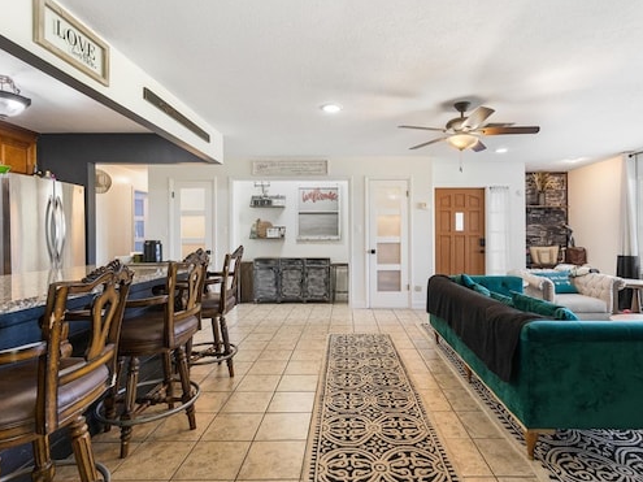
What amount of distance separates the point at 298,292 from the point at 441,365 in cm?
372

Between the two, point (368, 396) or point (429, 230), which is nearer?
point (368, 396)

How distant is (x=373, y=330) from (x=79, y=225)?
3.72m

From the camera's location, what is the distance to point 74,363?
1352 millimetres

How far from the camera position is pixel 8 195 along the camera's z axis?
151 inches

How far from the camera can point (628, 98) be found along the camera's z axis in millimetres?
3445

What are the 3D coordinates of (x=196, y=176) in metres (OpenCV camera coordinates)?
(-2.03, -1.05, 6.27)

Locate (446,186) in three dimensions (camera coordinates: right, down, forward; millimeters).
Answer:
(2301, -991, 6714)

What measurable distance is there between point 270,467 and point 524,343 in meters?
1.43

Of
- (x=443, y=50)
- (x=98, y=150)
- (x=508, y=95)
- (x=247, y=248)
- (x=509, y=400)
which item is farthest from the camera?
(x=247, y=248)

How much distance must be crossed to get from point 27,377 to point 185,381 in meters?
1.06

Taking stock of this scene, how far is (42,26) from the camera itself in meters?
2.04

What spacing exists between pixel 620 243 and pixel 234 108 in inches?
246

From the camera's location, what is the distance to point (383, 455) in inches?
74.6

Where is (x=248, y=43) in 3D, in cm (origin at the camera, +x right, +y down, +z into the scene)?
(-48, -133, 259)

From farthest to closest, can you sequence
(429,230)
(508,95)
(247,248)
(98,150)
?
(247,248) → (429,230) → (98,150) → (508,95)

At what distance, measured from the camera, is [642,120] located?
4113mm

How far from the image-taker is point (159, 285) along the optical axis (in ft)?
9.81

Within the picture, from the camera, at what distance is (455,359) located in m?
3.40

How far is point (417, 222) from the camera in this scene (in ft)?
19.9

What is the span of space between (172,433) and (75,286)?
4.91ft

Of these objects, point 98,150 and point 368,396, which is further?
point 98,150

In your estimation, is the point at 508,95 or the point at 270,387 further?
the point at 508,95
